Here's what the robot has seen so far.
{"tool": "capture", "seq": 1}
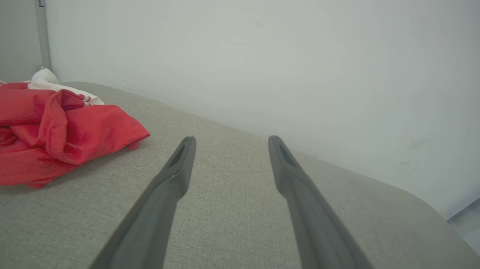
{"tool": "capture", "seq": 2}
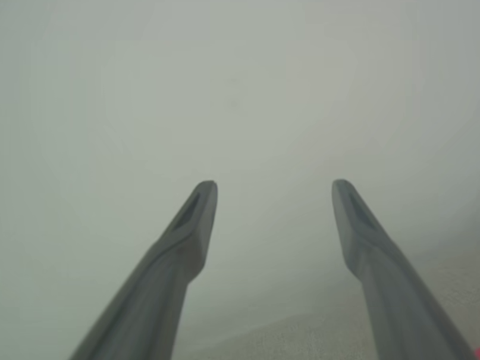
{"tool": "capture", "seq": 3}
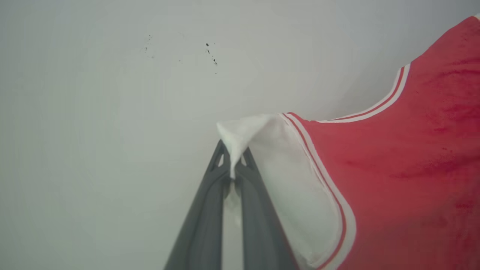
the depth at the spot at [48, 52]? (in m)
Depth: 0.260 meters.
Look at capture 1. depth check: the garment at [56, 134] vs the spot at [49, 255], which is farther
I think the garment at [56, 134].
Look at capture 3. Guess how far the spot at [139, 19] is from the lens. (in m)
Roughly 0.279 meters from the viewpoint.
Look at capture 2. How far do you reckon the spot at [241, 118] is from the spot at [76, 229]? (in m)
Best guess: 0.318 meters.
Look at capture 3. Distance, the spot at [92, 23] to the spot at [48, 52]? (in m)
That's roughly 0.080 meters.
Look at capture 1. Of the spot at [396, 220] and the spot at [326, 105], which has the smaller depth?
The spot at [396, 220], I think.
